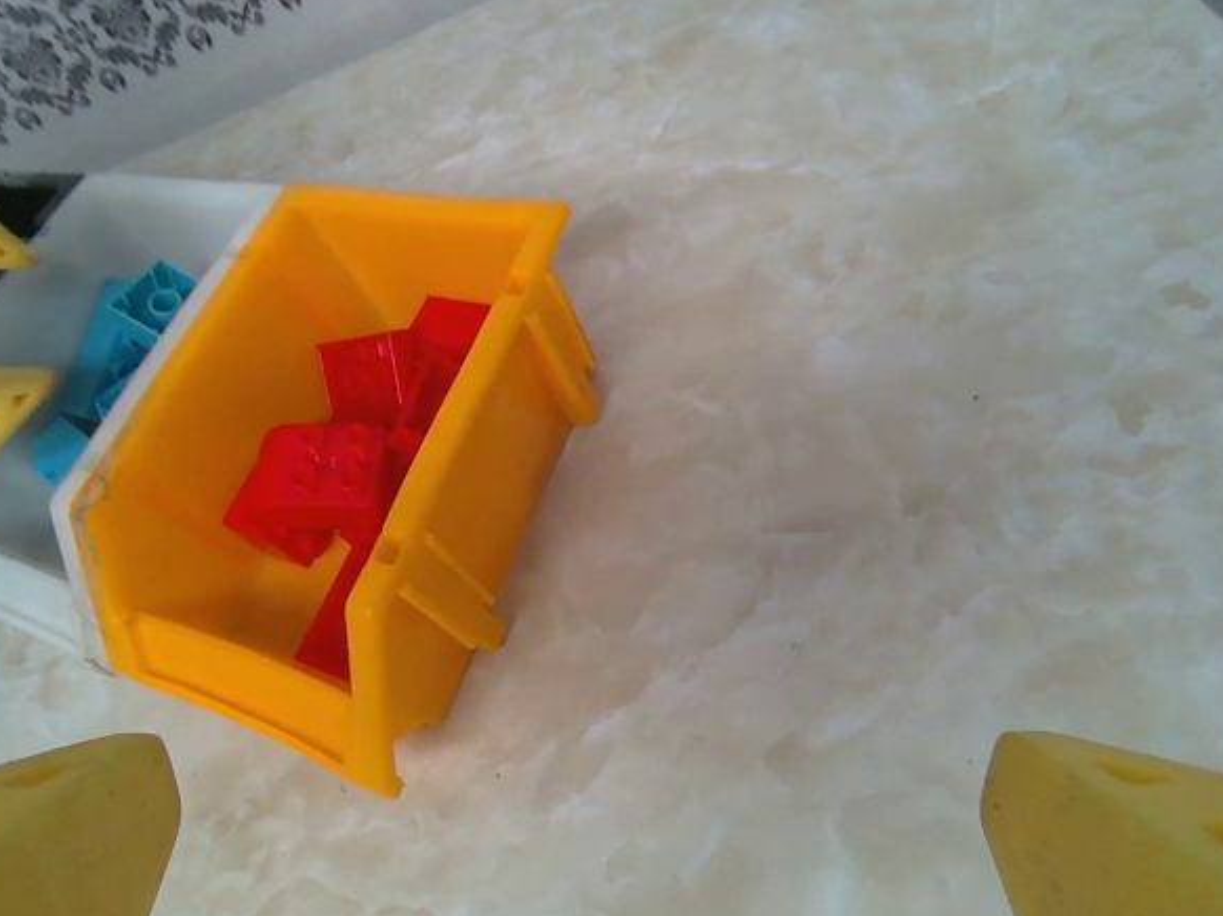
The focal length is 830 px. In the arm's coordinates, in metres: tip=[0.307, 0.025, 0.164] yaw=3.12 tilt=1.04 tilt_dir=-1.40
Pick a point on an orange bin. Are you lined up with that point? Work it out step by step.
Orange bin: pixel (148, 490)
Spot straight below the gripper: (761, 890)
Gap right in the image ≈ -0.176 m
Gap up in the image ≈ 0.116 m
Image right, in the arm's axes = (cos(yaw), sin(yaw)) = (cos(3.12), sin(3.12)) = (-1.000, 0.022)
Image up, in the arm's axes = (-sin(yaw), cos(yaw)) = (-0.022, -1.000)
Move = gap right · image right + gap up · image up = -0.176 · (-1.000, 0.022) + 0.116 · (-0.022, -1.000) = (0.173, -0.120) m
New position = tip + move = (0.307, 0.025) + (0.173, -0.120) = (0.480, -0.095) m
Length of the move = √(0.173² + (-0.120)²) = 0.211 m
Lined up (within 0.02 m)? 0.211 ≥ 0.02, so no
